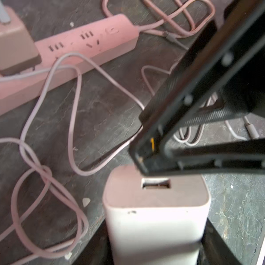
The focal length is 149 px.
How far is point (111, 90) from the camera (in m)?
0.220
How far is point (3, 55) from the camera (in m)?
0.135
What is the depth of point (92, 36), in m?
0.201
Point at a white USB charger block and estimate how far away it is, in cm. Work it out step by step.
Pixel: (157, 207)
Edge pixels: (104, 214), (208, 214)
Size in pixels = 208 − 104 = 104 px
True size ≈ 4.2 cm
Depth = focal length × true size ÷ size in pixels = 149 × 4.2 ÷ 104 = 6.0 cm
